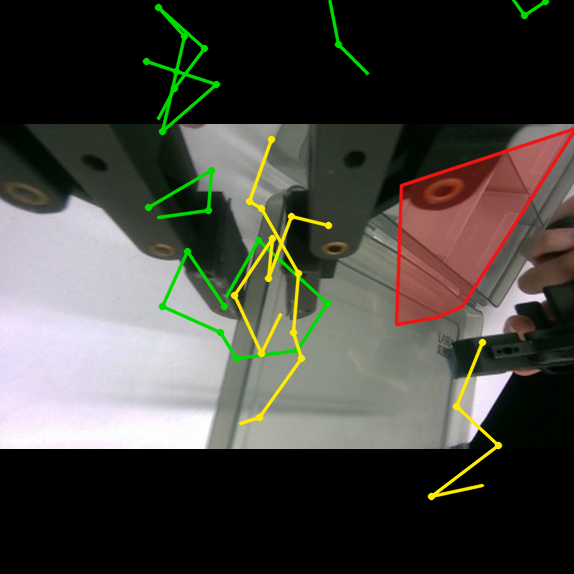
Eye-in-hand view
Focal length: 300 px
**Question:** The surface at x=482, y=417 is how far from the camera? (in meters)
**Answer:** 0.417

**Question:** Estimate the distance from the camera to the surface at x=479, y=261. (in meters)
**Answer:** 0.185

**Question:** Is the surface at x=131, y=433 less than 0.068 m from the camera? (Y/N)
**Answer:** N.

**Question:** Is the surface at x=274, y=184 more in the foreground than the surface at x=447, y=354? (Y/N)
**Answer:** Y.

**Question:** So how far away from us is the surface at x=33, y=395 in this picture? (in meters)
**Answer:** 0.113

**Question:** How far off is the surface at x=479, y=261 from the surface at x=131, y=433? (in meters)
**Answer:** 0.219

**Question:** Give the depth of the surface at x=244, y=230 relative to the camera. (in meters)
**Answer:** 0.135

